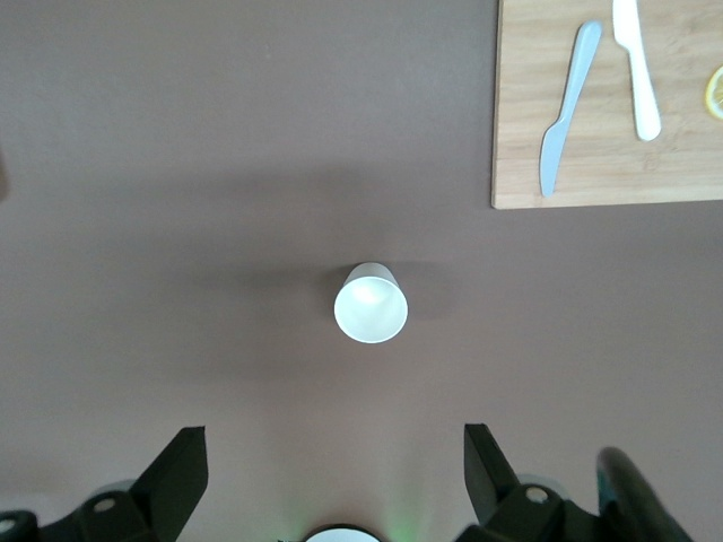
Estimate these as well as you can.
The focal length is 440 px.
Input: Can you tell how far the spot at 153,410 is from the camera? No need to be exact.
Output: around 0.59 meters
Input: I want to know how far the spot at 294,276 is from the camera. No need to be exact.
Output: around 0.53 meters
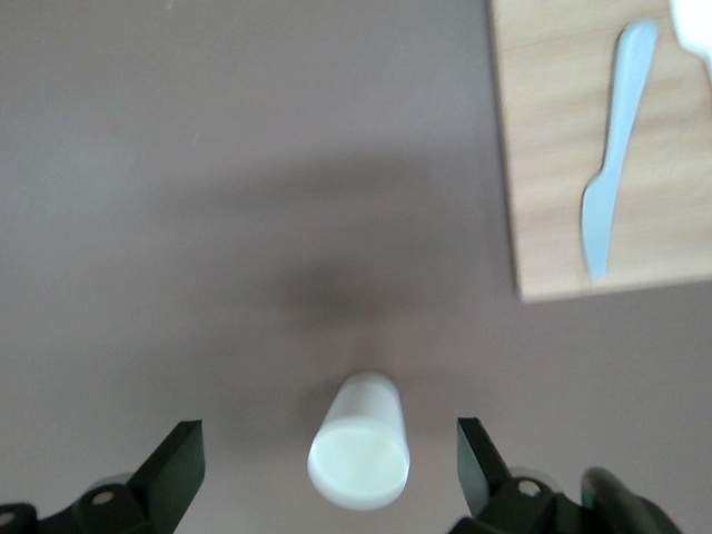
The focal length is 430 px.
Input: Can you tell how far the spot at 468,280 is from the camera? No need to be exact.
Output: around 0.36 meters
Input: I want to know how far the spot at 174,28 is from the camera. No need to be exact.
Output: around 0.32 meters
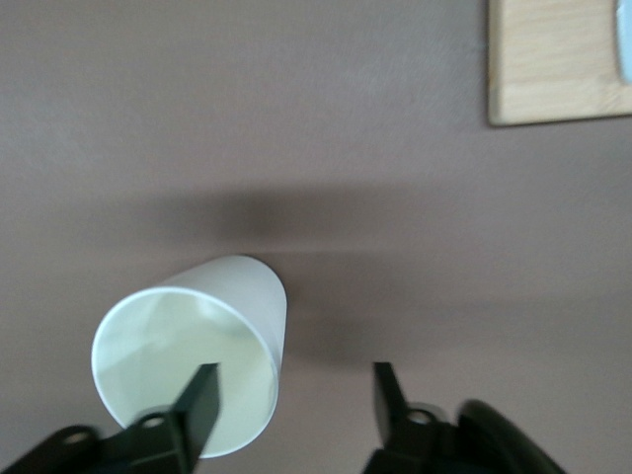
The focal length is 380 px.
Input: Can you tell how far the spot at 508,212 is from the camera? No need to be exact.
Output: around 0.20 meters
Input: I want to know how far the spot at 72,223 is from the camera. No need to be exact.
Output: around 0.22 meters
